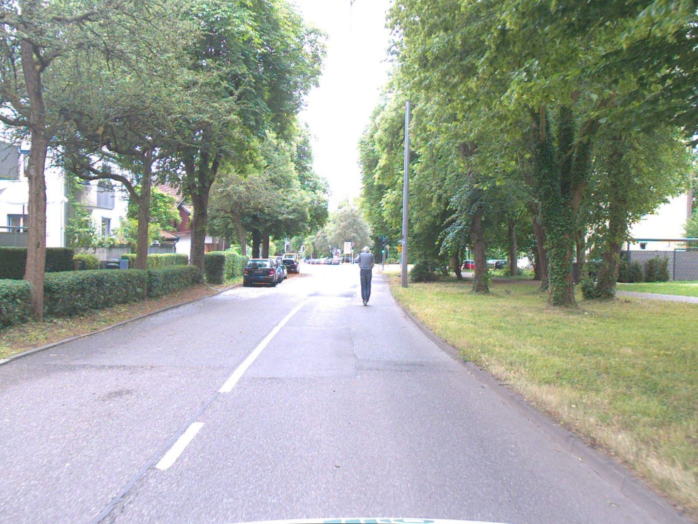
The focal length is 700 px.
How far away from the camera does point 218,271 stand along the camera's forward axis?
34860mm

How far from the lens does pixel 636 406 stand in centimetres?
665

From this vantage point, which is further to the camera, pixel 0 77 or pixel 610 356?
pixel 0 77

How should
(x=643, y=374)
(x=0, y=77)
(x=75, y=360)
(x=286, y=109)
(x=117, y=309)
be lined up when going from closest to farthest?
(x=643, y=374) < (x=75, y=360) < (x=0, y=77) < (x=117, y=309) < (x=286, y=109)

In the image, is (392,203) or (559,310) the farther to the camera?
(392,203)

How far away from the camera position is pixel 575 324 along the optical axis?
16410 millimetres

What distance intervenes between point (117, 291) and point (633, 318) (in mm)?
13169

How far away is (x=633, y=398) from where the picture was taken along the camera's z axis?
718cm

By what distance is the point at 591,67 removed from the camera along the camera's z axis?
6.59 metres

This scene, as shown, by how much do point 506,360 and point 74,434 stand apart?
6034 mm

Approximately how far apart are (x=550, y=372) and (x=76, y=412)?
5535mm

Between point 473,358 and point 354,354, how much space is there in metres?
2.11

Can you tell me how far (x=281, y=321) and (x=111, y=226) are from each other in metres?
27.7

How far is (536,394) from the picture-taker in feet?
24.5

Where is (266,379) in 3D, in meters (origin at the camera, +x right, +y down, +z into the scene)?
(-1.06, 1.45, 9.08)

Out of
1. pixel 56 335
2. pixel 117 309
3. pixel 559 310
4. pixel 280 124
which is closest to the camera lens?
pixel 56 335

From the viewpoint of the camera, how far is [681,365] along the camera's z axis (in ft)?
32.8

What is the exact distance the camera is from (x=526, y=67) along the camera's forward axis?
24.6 feet

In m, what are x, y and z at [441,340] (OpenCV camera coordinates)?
(1.74, 1.40, 13.25)

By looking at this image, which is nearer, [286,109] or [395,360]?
[395,360]

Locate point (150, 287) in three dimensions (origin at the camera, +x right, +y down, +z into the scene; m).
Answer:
(-6.17, 0.78, 21.86)

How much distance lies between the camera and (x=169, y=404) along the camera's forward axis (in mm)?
7420

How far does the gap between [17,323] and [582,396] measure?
9.64 meters
